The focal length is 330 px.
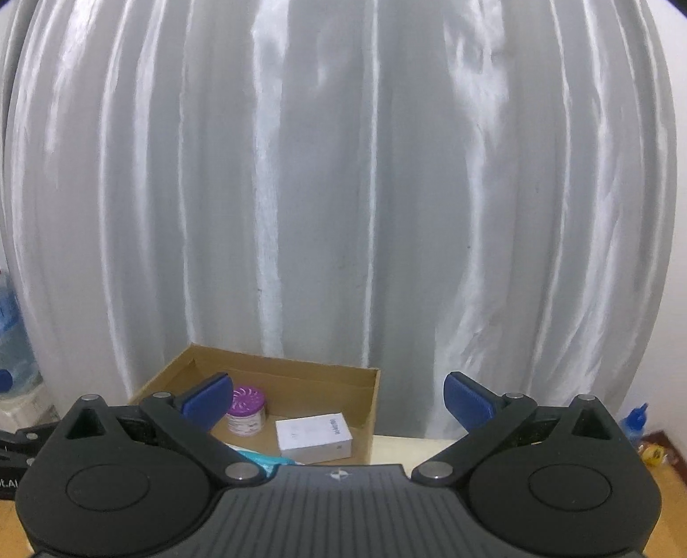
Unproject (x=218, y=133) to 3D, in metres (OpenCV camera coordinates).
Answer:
(-0.207, -0.246, 0.491)

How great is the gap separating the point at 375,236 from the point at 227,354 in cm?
29.2

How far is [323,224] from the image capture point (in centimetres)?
51.9

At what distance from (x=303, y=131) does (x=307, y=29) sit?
181 mm

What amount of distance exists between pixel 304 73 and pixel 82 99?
0.459 metres

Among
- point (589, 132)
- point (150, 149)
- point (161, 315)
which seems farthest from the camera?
point (161, 315)

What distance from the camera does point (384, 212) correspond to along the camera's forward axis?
0.515 m

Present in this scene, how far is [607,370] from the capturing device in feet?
1.650

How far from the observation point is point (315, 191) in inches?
20.07

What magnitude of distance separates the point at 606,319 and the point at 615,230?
16.9cm

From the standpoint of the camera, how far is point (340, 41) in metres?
0.426

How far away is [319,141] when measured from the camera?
0.491 m

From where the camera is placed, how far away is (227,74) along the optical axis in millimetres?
458

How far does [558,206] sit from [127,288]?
802mm

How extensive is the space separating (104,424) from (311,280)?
47.5 cm

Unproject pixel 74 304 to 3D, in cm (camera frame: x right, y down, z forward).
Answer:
(-59.3, 4.8, 55.6)

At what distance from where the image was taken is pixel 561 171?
1.465 ft

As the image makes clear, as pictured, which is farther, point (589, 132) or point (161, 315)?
point (161, 315)

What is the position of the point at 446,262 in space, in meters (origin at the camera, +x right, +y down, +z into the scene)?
(0.159, -0.026, 0.498)

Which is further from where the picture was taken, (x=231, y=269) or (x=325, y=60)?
(x=231, y=269)

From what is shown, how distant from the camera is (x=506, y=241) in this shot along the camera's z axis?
47.9 cm

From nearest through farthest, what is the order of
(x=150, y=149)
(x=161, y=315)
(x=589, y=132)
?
(x=589, y=132) → (x=150, y=149) → (x=161, y=315)

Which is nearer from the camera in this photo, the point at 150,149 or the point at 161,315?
the point at 150,149
